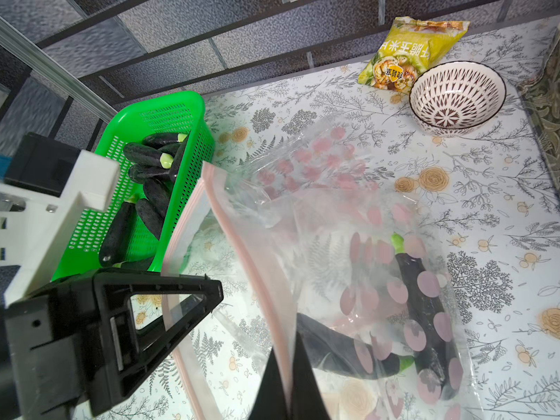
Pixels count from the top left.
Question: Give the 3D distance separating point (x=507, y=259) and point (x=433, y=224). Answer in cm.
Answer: 8.8

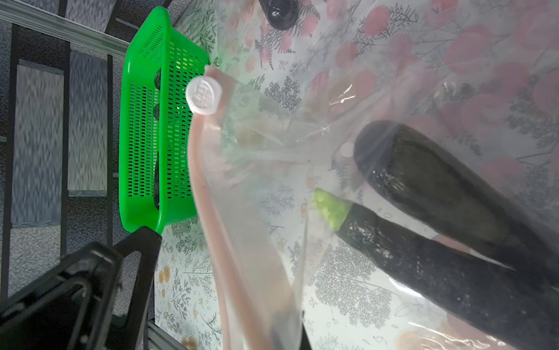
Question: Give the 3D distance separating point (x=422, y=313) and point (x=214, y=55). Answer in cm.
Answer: 49.4

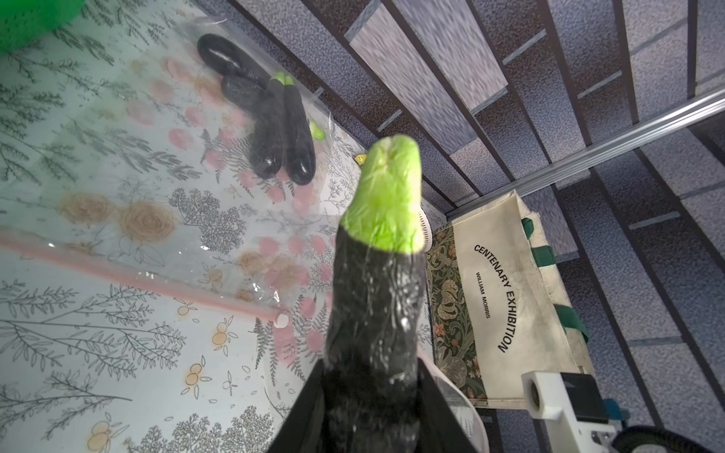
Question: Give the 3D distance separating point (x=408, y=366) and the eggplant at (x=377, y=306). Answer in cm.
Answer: 1.7

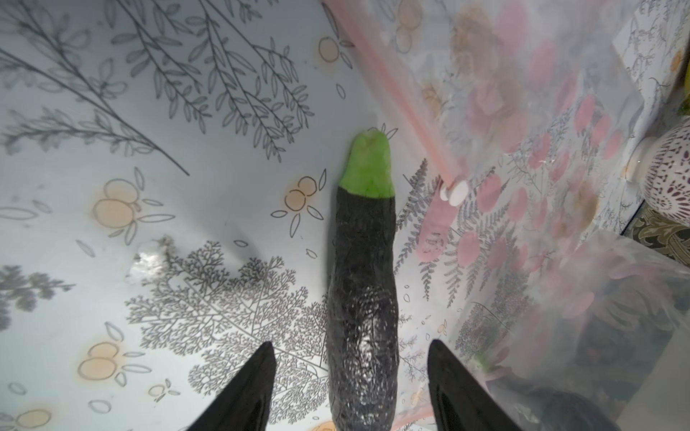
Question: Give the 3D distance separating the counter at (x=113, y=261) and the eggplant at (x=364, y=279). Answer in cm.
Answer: 9.2

